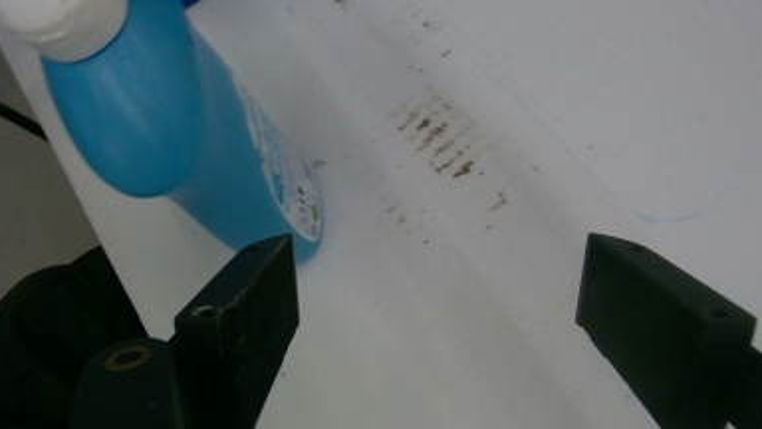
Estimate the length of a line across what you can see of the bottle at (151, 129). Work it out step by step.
Actual size ≈ 6.6 cm
Opposite edges: (95, 172), (229, 70)
Size in the image = √((229 − 95)² + (172 − 70)²) = 168 px
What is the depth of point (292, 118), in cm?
32.2
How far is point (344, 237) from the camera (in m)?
0.291
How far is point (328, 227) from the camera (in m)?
0.294
